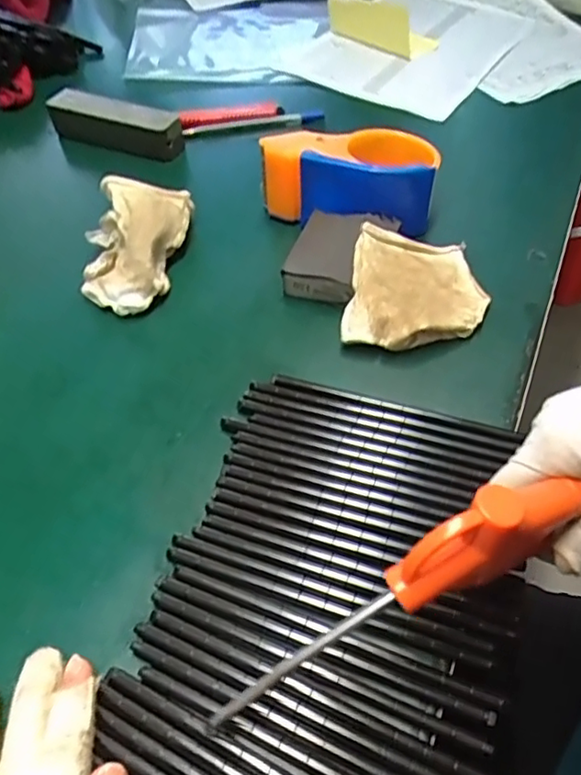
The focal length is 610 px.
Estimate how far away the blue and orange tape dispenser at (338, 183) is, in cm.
48.6
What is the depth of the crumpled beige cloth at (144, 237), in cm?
44.4
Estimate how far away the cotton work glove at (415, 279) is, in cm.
42.6
